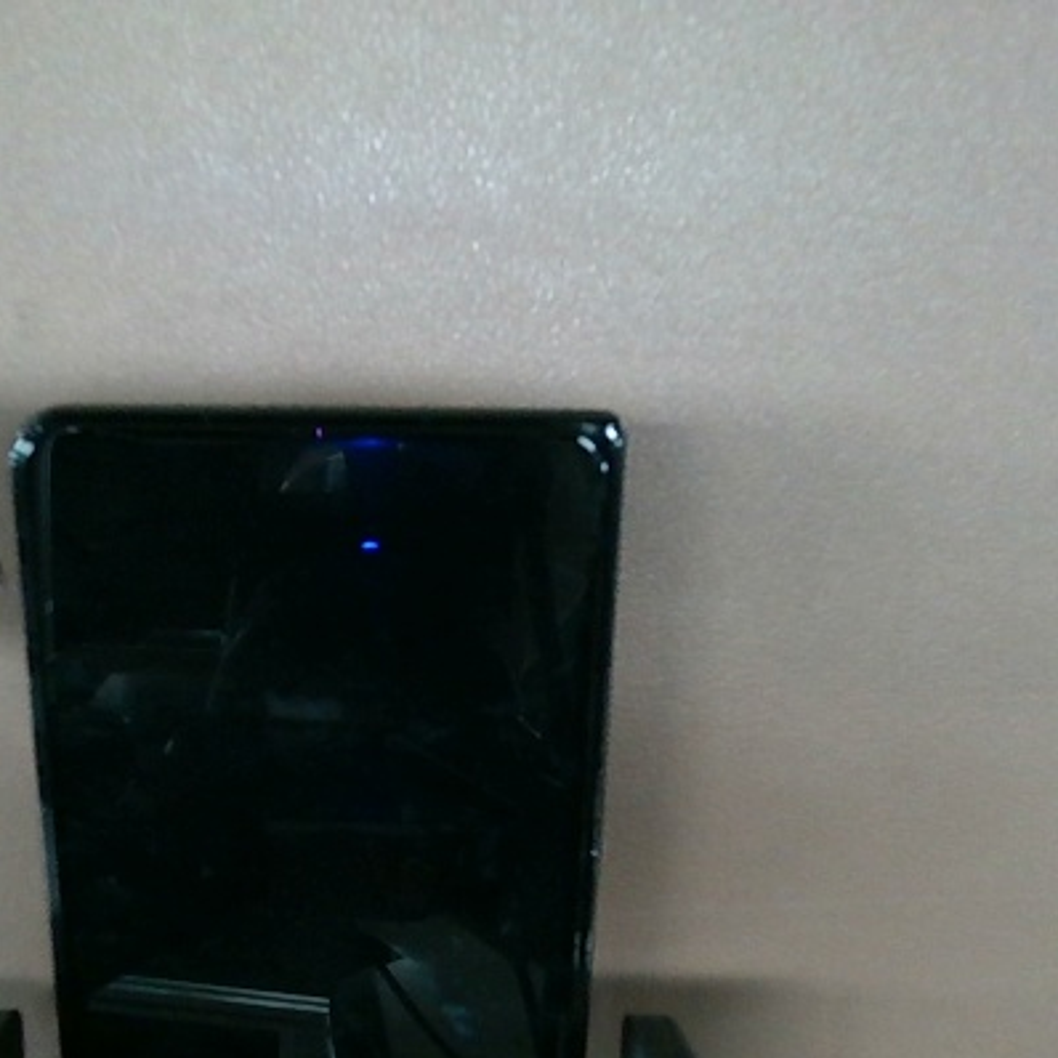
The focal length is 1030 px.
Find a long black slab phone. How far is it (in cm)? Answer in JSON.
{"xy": [320, 828], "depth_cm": 12.8}
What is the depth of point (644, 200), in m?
0.115
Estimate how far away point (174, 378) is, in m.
0.121
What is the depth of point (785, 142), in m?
0.113
